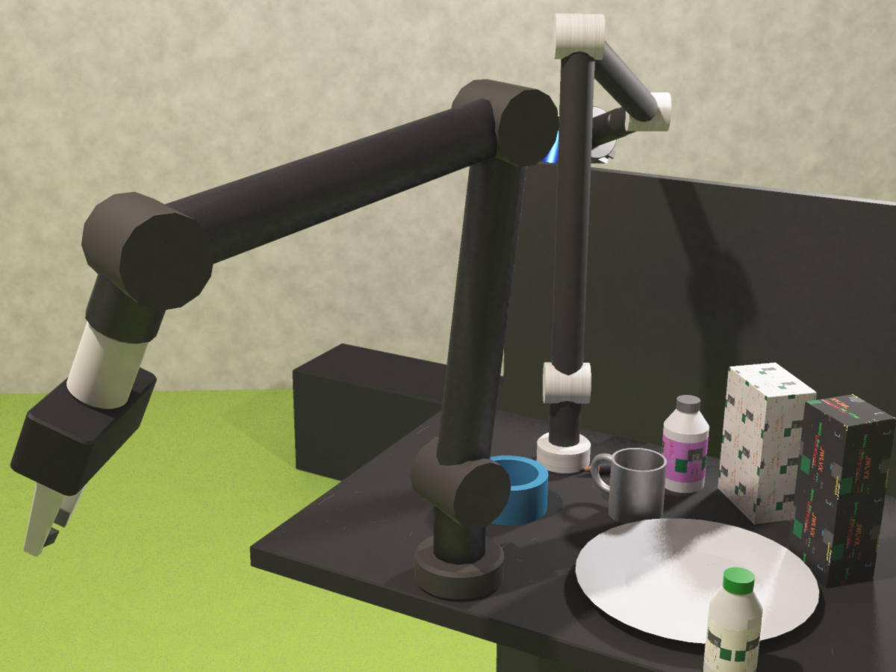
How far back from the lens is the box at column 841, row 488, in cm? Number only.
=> 134
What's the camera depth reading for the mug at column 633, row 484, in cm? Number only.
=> 150
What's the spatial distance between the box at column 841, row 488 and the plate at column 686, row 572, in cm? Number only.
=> 20
